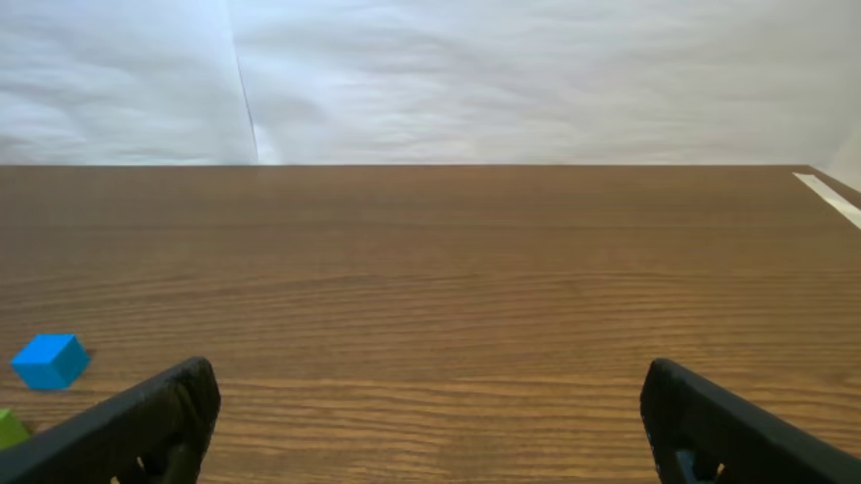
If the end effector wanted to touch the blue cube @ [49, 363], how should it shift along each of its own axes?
256 mm to the left, 133 mm down and 142 mm forward
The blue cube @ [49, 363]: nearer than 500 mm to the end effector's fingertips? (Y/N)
Y
